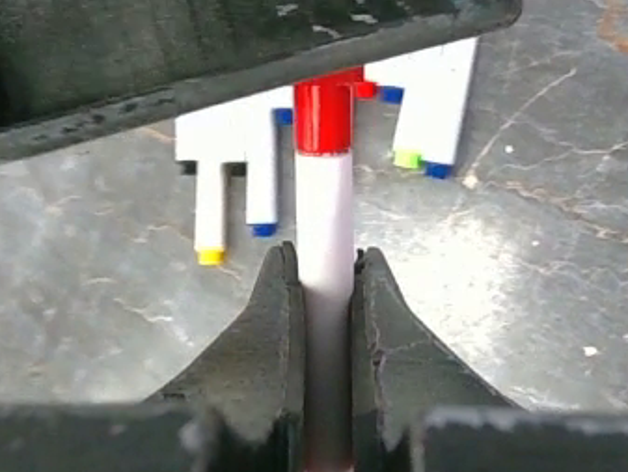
**Say the depth of the point at (507,433).**
about 3.4 cm

**Distance of the point at (574,422) from camera < 2 cm? Answer yes or no.**
no

**Length of the straight line joining the point at (215,360) and the point at (310,36)?**
about 4.3 cm

**How far from the camera would you say the point at (310,36) is?**
about 9.5 cm

**How far off is the point at (215,360) from whoever took this picture?**
about 9.0 cm

**Camera-to-point at (172,71) range?**
about 9.4 cm

